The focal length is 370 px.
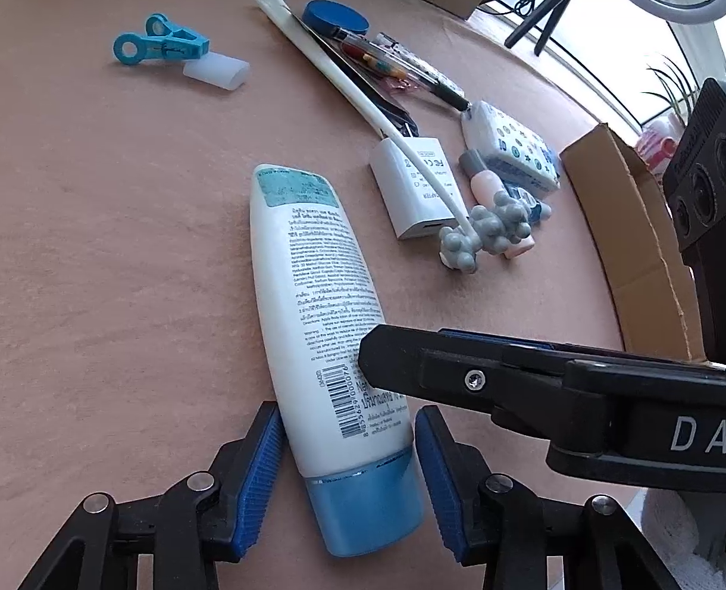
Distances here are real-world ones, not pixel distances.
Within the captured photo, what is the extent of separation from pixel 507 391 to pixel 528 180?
0.212m

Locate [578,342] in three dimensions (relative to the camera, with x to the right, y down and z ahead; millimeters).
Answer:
(154, 32, 230)

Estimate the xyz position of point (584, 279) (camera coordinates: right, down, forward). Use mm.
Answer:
(182, -15, 264)

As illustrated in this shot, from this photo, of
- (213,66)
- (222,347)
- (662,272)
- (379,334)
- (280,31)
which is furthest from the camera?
(662,272)

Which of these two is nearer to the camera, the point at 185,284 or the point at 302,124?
the point at 185,284

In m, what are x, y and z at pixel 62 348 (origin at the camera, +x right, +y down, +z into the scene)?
(-0.102, 0.017, 0.094)

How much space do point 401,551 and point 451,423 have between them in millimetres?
62

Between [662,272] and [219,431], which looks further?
[662,272]

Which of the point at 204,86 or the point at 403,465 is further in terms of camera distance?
the point at 204,86

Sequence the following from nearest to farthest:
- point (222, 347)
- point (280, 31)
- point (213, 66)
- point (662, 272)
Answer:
1. point (222, 347)
2. point (213, 66)
3. point (280, 31)
4. point (662, 272)

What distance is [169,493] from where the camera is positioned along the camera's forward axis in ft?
0.215

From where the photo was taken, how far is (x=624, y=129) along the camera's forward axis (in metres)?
0.719

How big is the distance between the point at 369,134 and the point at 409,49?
14.3cm

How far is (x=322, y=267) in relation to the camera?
0.119 meters

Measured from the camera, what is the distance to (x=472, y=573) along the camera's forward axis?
0.136 meters

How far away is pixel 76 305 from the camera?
0.330 feet

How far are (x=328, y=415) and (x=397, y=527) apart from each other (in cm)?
4.4

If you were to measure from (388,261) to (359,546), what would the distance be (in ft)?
0.393

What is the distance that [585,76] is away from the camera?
2.128 ft

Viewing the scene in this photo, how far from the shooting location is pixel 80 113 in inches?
4.66

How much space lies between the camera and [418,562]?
127 mm

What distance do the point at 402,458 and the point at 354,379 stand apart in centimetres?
3.1

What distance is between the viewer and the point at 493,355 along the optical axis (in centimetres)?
7.9
